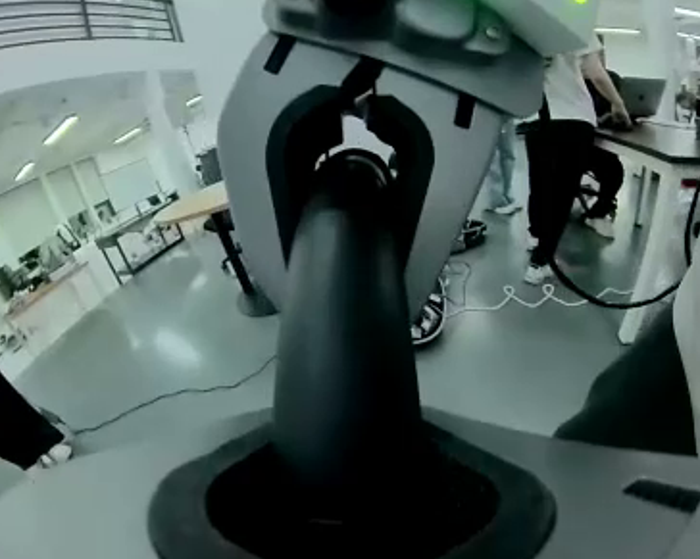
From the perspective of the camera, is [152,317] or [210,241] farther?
[210,241]

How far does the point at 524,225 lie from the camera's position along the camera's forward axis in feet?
6.469

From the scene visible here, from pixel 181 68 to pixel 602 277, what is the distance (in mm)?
5509

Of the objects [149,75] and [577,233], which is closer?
[577,233]

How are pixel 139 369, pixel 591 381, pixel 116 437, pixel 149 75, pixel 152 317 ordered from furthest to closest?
pixel 149 75 > pixel 152 317 > pixel 139 369 > pixel 116 437 > pixel 591 381

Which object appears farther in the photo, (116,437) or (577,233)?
(577,233)

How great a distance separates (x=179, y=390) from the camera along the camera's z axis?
134.1cm

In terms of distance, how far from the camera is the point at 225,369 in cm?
142.0

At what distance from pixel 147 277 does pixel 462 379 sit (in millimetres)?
3344

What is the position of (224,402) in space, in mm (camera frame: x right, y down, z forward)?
(-578, 577, 1232)

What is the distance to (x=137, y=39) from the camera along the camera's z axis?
263.0 centimetres

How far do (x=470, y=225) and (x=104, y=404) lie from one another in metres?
2.603

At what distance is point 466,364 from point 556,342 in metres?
0.408

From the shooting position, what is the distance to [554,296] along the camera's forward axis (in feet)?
4.284

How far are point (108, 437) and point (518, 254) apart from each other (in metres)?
2.547

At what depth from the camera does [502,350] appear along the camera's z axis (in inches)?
44.85

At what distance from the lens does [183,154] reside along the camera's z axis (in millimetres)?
3582

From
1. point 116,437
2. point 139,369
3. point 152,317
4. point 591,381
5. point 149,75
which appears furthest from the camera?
point 149,75

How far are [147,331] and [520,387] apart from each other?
2.367 meters

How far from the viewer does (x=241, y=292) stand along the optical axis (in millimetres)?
2079

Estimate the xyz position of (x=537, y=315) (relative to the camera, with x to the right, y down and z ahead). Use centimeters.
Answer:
(88.3, 18.0, 123.9)

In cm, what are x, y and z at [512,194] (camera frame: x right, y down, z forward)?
(146.0, -74.5, 235.0)

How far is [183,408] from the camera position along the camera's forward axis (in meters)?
1.241
